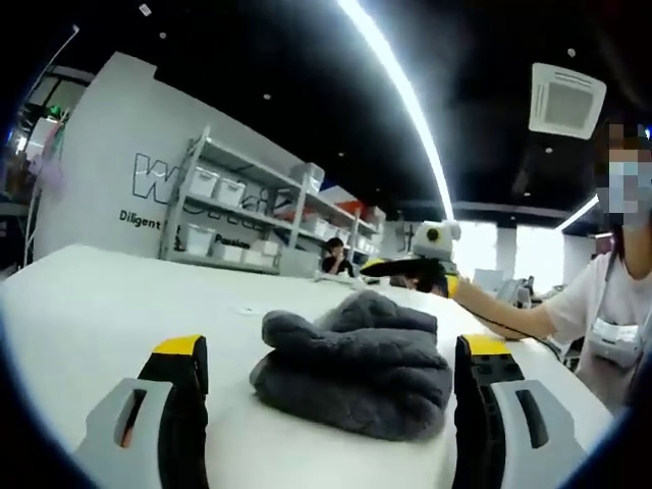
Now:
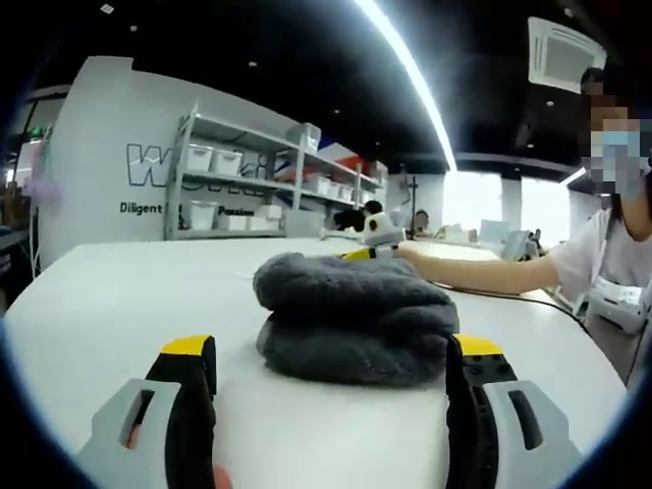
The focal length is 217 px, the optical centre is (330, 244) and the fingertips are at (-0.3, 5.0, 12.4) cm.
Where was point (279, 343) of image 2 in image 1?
[272, 380]
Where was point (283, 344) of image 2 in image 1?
[276, 382]
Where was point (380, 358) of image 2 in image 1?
[367, 410]
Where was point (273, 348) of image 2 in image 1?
[265, 384]
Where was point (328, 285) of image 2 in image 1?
[327, 345]
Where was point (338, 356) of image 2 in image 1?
[330, 402]
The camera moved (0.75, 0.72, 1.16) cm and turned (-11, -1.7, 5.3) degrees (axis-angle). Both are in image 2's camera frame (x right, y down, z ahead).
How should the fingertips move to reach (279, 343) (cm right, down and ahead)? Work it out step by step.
Same point in image 1: (272, 380)
Lens distortion: too large to triangulate
Depth: about 14.1 cm
Right of the camera: about -3.6 cm
Down from the camera: about 7.2 cm
Offset = (right, down, depth) - fingertips = (-3.6, 7.2, 14.1) - (-0.3, 5.0, 12.4) = (-3.3, 2.2, 1.7) cm
Is that point where the fingertips would close? no
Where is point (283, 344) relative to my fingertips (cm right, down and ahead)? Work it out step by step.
Same point in image 1: (276, 382)
Lens distortion: too large to triangulate
Depth: about 14.1 cm
Right of the camera: about -3.3 cm
Down from the camera: about 7.2 cm
Offset = (right, down, depth) - fingertips = (-3.3, 7.2, 14.1) - (-0.3, 5.0, 12.4) = (-3.0, 2.2, 1.7) cm
Is that point where the fingertips would close? no
